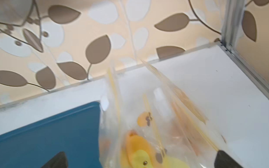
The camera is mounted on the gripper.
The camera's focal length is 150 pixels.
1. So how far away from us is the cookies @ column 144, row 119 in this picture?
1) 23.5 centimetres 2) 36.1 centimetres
2) 36.1 centimetres
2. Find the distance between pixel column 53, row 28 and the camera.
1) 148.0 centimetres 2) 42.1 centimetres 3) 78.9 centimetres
2) 42.1 centimetres
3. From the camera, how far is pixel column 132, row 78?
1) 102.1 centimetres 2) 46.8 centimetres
2) 46.8 centimetres
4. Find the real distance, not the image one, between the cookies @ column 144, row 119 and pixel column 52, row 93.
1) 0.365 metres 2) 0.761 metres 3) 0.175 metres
1) 0.365 metres
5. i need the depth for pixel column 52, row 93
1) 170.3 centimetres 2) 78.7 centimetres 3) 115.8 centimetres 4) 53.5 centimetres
4) 53.5 centimetres
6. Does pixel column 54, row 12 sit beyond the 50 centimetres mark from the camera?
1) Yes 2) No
2) No
